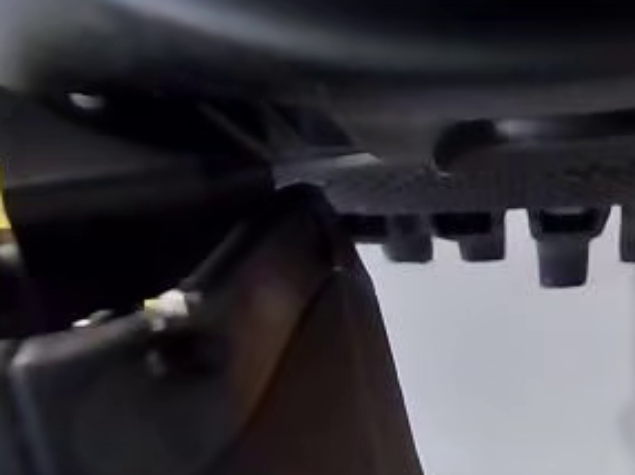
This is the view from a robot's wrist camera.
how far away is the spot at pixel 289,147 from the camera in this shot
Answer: 68 mm
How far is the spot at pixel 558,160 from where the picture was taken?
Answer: 66 mm
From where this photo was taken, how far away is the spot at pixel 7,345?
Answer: 55 mm
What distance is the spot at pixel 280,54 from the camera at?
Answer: 55 mm
